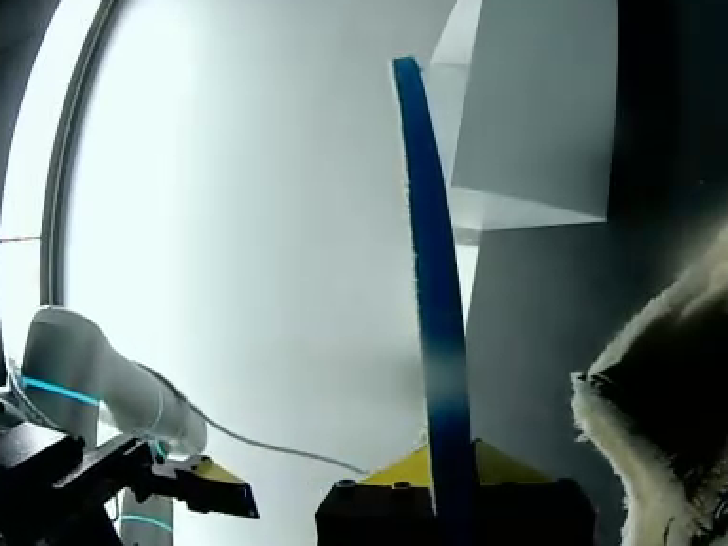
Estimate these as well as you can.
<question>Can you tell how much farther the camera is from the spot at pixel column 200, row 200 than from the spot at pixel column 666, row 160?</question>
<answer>It's 1.34 m deeper.</answer>
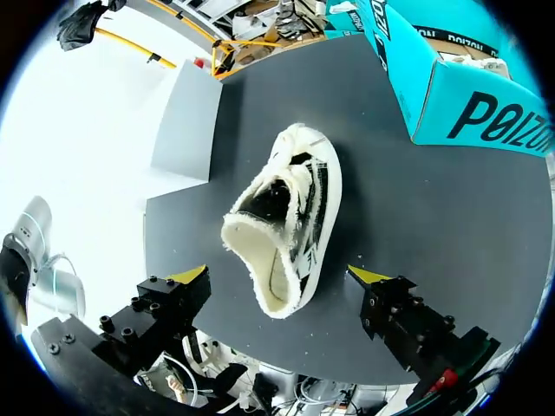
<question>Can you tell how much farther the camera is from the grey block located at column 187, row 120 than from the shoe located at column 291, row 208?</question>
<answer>It's 0.15 m deeper.</answer>
